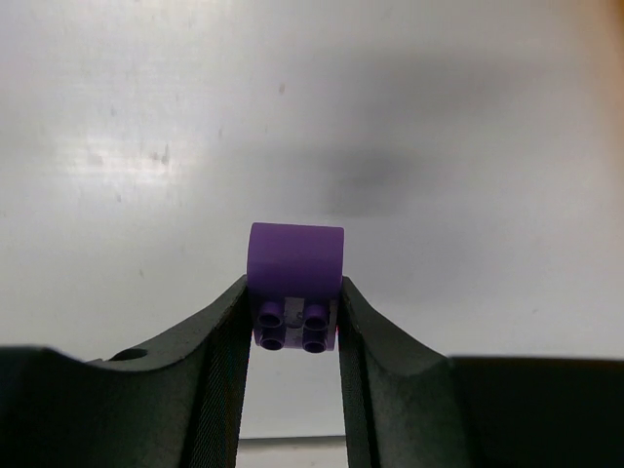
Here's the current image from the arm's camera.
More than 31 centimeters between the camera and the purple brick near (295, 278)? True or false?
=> false
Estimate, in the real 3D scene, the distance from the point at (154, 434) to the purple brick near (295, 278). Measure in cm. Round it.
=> about 7 centimeters
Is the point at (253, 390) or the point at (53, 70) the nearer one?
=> the point at (53, 70)
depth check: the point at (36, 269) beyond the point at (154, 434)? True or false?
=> true
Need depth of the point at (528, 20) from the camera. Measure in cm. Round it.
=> about 19 centimeters
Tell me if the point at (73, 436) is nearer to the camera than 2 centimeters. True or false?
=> false
